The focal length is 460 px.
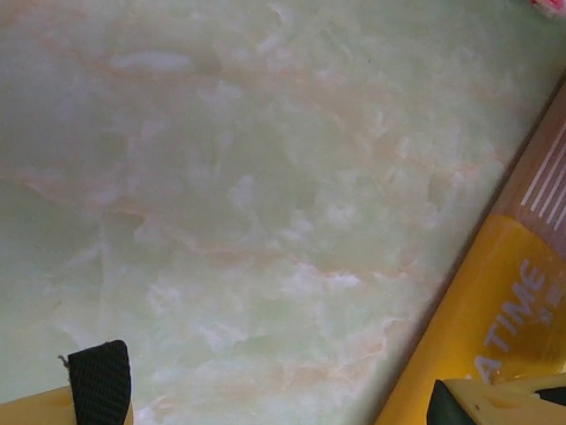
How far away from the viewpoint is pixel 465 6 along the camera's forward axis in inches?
10.44

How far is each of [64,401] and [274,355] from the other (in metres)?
0.128

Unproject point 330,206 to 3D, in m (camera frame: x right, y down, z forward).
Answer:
(0.022, -0.003, 0.214)

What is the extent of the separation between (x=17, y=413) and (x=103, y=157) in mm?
115

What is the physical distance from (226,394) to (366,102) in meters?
0.149

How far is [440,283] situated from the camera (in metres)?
0.242

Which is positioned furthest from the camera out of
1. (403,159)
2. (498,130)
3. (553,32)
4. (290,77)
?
(553,32)

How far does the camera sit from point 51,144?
16.3 centimetres

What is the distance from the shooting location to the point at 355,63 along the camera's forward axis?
22.7 centimetres

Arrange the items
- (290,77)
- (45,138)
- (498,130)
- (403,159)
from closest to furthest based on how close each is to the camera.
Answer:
(45,138) → (290,77) → (403,159) → (498,130)

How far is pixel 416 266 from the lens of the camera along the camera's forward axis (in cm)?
23.6

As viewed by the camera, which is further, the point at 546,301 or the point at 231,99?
the point at 546,301

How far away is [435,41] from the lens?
0.253m

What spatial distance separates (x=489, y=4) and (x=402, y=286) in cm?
17.7

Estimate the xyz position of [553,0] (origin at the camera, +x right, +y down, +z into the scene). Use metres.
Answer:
(0.093, -0.073, 0.161)

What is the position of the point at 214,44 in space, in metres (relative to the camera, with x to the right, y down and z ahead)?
(-0.029, -0.070, 0.194)

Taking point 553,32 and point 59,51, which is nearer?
point 59,51

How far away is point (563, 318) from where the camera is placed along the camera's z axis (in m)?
0.243

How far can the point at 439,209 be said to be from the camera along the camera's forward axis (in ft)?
0.804

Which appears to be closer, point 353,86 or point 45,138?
point 45,138

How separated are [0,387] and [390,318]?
16.5 cm

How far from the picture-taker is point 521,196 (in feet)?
0.824

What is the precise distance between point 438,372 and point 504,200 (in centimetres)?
10.5
